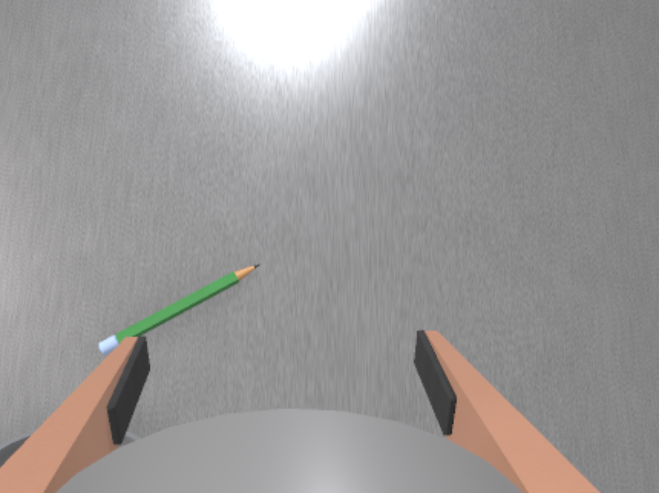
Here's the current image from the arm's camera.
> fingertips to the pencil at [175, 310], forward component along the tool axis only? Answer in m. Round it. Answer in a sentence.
Along the gripper's pointing direction, the pencil at [175, 310] lies ahead of the fingertips by 0.23m.
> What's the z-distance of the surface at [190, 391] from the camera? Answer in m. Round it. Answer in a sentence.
The surface at [190, 391] sits 0.39m from the camera.
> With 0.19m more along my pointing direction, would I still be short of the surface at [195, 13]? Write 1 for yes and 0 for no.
1
